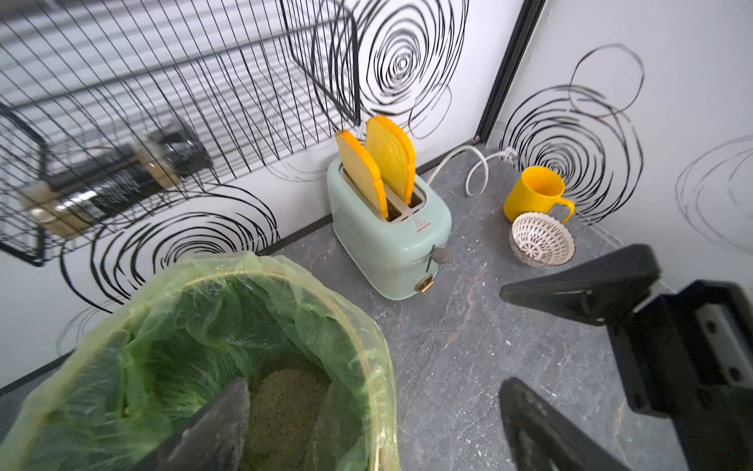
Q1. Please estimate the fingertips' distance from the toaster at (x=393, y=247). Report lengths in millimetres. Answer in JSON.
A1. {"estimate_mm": 273}

